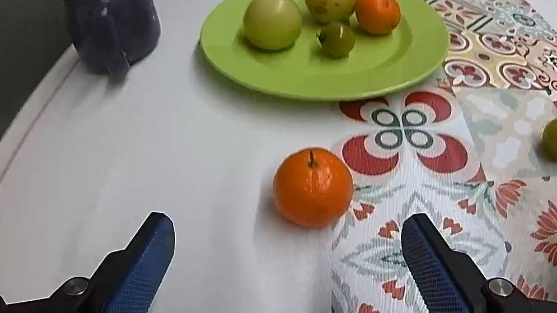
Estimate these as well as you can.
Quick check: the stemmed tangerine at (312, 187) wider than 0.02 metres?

Yes

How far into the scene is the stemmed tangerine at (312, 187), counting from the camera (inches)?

Roughly 6.2 inches

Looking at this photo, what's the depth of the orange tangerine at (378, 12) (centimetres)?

Roughly 27.3 centimetres

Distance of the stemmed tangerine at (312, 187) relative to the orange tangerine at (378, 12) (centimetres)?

Roughly 18.2 centimetres

